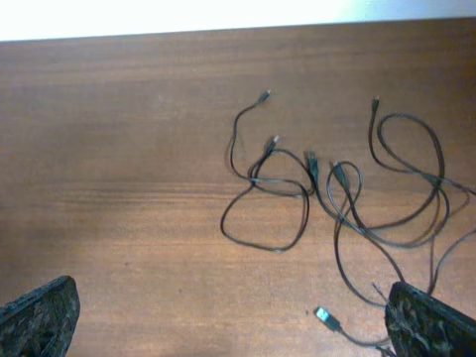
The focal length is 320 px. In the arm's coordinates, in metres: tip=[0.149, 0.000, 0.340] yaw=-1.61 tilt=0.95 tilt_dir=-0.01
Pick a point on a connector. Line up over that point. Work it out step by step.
Connector: at (331, 322)
Where the gripper would land: (248, 347)
Offset right in the picture ≈ 0.107 m
Offset up in the picture ≈ 0.027 m
Picture right, in the arm's axes = (cos(yaw), sin(yaw)) = (cos(-1.61), sin(-1.61)) = (-0.039, -0.999)
Picture up, in the arm's axes = (-sin(yaw), cos(yaw)) = (0.999, -0.039)
Move = offset right × picture right + offset up × picture up = 0.107 × (-0.039, -0.999) + 0.027 × (0.999, -0.039) = (0.023, -0.108) m
Goal = tip + move = (0.149, 0.000) + (0.023, -0.108) = (0.172, -0.108) m
Distance to move = √(0.023² + (-0.108)²) = 0.110 m
Already lined up (within 0.02 m)? 0.110 ≥ 0.02, so no
